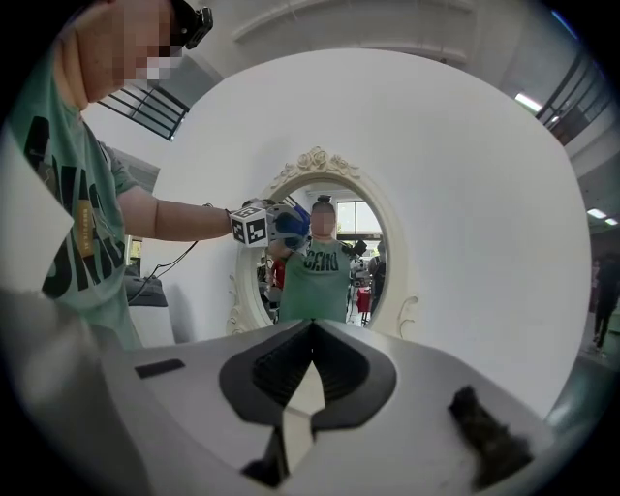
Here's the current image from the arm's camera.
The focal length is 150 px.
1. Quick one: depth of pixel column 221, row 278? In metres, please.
0.552 metres.
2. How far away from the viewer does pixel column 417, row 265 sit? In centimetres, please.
31.5 centimetres.
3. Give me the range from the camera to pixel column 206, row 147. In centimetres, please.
75.3 centimetres.
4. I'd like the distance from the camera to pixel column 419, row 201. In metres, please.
0.325 metres.
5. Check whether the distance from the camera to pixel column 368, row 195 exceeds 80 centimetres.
No.
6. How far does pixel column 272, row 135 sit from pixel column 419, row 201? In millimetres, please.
611 millimetres.
